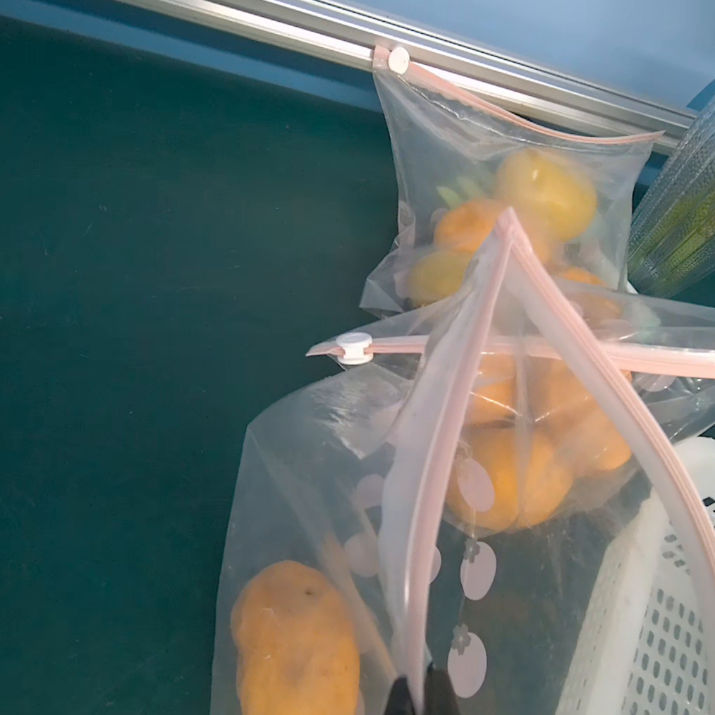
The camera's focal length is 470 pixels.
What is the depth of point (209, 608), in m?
0.26
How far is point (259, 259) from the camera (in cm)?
34.5
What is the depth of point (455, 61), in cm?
38.7
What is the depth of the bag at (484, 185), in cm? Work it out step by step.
True size ≈ 18.5 cm
Endpoints: (398, 181), (632, 192)
Size in the image = √((632 − 398)² + (192 − 181)²) = 234 px
Distance = focal length × true size ÷ size in the image = 470 × 18.5 ÷ 234 = 37.2 cm
